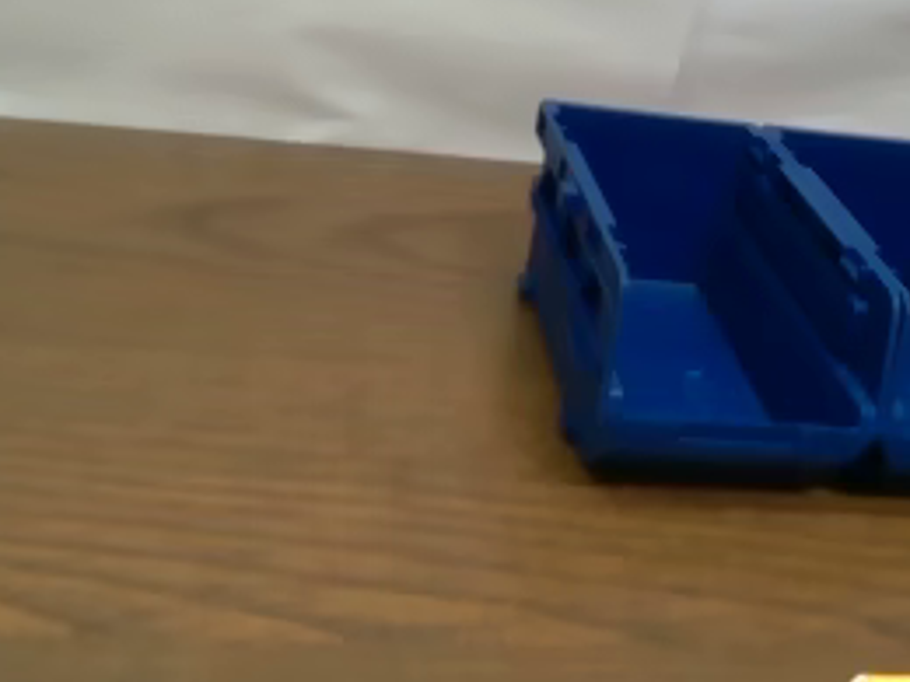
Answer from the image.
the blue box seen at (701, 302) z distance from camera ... 504 mm
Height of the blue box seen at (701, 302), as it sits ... 79 mm
